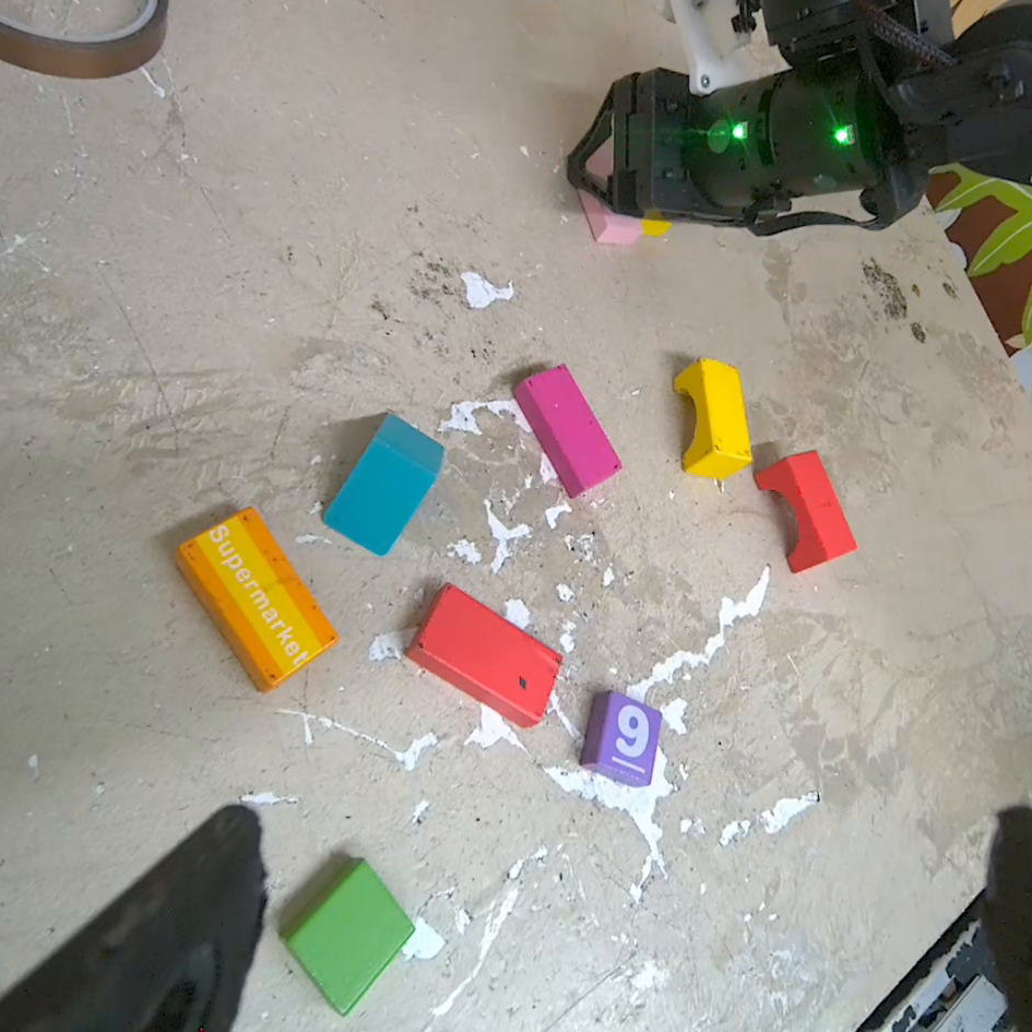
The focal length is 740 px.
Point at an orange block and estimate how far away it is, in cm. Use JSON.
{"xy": [233, 565], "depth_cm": 26.3}
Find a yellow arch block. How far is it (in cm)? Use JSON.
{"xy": [721, 451], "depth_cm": 40.4}
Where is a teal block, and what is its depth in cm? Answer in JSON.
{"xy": [386, 487], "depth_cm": 30.2}
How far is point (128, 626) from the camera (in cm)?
25.3
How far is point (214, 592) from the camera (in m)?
0.259
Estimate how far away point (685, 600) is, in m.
0.386
